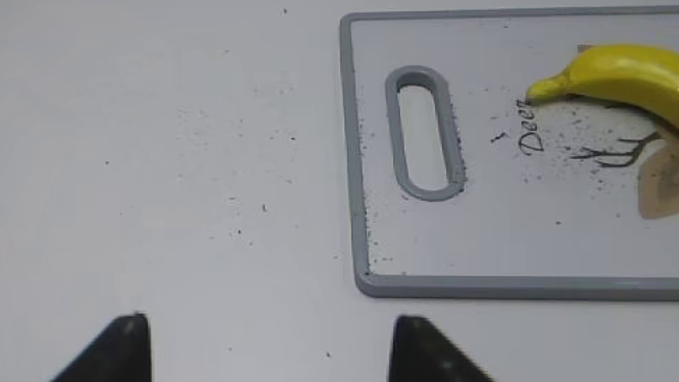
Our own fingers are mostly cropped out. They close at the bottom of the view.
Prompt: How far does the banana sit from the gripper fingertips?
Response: 0.381 m

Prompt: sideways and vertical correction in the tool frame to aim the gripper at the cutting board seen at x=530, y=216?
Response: right: 0.149 m; down: 0.080 m

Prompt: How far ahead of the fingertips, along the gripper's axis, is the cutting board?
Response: 0.255 m

